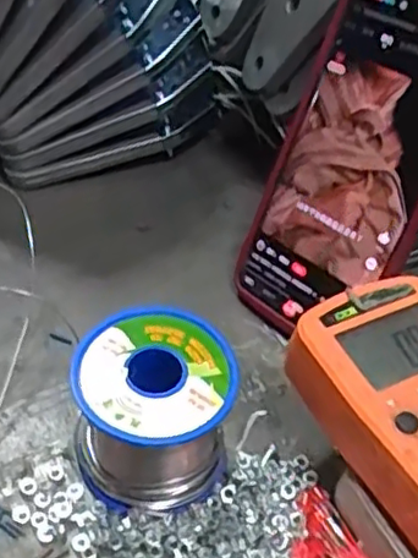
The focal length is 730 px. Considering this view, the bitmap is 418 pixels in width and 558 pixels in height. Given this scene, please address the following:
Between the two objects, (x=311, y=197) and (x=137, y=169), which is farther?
(x=137, y=169)

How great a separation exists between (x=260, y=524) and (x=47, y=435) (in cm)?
10.7

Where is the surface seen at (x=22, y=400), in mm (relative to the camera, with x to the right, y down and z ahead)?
(-92, 60, 353)

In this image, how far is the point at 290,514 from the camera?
0.310 meters

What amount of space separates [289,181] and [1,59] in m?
0.170

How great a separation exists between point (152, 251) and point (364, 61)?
160mm

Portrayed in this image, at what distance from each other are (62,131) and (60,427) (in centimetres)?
19.4

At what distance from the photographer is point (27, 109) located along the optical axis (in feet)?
1.405

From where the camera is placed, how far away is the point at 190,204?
46.0 cm

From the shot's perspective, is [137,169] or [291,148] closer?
[291,148]

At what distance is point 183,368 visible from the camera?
293 millimetres

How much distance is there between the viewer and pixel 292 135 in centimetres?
38.0

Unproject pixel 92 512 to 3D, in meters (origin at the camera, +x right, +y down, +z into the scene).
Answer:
(-0.050, 0.100, 0.308)

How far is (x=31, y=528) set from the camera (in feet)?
0.990

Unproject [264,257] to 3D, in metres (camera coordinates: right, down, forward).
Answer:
(0.029, -0.011, 0.396)

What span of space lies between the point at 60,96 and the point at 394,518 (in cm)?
29.6

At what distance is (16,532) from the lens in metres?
0.301

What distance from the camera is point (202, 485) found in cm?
31.7

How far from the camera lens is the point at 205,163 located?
1.616ft

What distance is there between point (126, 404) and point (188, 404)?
24mm
